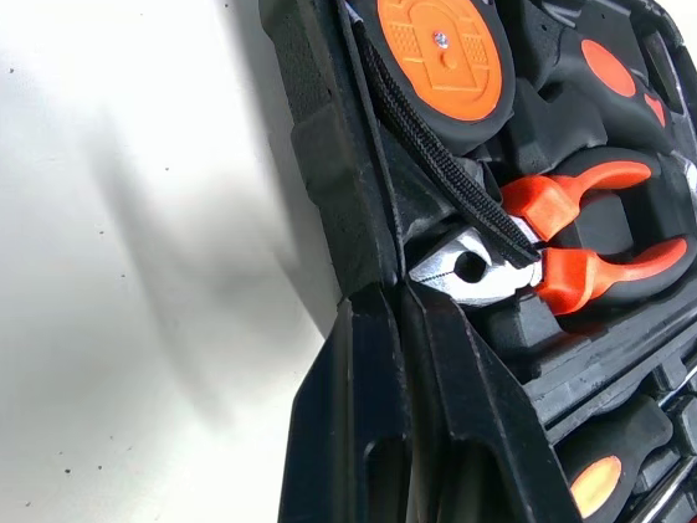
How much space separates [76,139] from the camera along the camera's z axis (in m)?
0.10

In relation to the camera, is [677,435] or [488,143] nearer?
[488,143]

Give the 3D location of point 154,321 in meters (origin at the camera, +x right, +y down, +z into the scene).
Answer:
(-0.039, 0.012, 0.100)

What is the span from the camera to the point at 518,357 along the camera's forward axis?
11.8 cm

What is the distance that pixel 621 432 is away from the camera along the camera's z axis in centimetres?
14.3

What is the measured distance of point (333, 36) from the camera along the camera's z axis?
0.10 meters

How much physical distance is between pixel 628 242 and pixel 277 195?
0.386ft

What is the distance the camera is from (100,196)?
9.9cm

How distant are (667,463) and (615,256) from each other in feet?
0.26

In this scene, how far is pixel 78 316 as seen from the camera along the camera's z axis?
0.09 meters

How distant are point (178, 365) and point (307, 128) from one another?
5.6 cm

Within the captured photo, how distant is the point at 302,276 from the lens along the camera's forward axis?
120 mm

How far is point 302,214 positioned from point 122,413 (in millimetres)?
60

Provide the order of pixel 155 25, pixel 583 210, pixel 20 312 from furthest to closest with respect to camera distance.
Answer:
1. pixel 583 210
2. pixel 155 25
3. pixel 20 312

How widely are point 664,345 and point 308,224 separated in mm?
117

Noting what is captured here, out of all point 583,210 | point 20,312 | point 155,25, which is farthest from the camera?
point 583,210

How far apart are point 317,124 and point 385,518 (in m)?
0.07

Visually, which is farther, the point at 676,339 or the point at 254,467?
the point at 676,339

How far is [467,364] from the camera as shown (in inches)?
2.71

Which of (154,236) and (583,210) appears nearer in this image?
(154,236)

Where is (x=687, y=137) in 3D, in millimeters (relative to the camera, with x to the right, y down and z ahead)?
(147, -54, 211)

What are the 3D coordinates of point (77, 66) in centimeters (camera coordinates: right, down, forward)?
(-5.6, -4.1, 10.3)

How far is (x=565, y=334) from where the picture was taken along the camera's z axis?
0.13 meters
